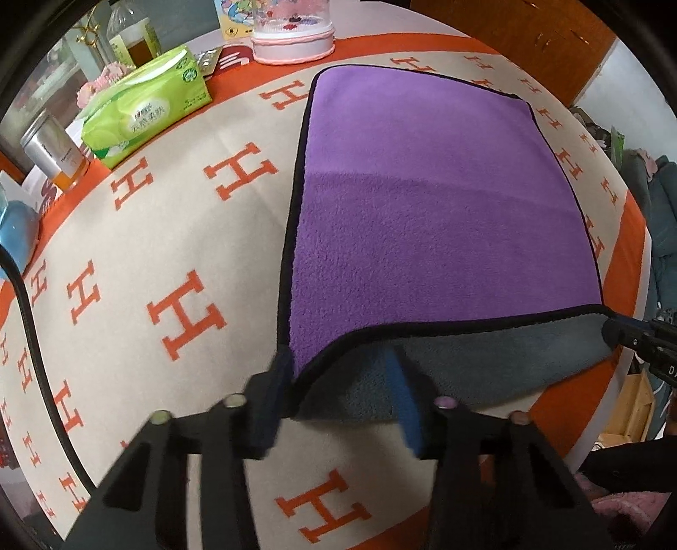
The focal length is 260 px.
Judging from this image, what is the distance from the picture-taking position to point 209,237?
0.158m

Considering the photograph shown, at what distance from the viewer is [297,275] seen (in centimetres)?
14.8

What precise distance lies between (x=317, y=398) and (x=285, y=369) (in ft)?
0.109

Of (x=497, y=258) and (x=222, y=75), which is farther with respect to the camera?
(x=222, y=75)

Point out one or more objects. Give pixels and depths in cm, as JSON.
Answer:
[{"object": "purple towel", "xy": [444, 220], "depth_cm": 16.2}, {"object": "table", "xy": [140, 237], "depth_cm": 15.6}, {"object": "tissue pack", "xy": [148, 106], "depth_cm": 14.7}]

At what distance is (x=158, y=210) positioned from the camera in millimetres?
163

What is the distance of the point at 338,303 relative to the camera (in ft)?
0.472

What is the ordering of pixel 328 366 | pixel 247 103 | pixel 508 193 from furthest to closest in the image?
pixel 247 103, pixel 508 193, pixel 328 366

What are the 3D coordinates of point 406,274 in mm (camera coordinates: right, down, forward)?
(41, -7, 150)

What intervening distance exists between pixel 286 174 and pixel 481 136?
0.616 feet

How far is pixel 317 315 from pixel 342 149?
0.405ft

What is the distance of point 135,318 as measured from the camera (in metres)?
0.141

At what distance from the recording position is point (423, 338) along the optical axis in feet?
0.439

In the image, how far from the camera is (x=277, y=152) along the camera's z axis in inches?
7.05

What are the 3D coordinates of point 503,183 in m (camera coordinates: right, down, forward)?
(0.142, -0.088, 0.177)

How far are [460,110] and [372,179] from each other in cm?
15.2

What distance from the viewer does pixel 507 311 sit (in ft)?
0.479

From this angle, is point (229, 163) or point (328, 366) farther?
point (229, 163)
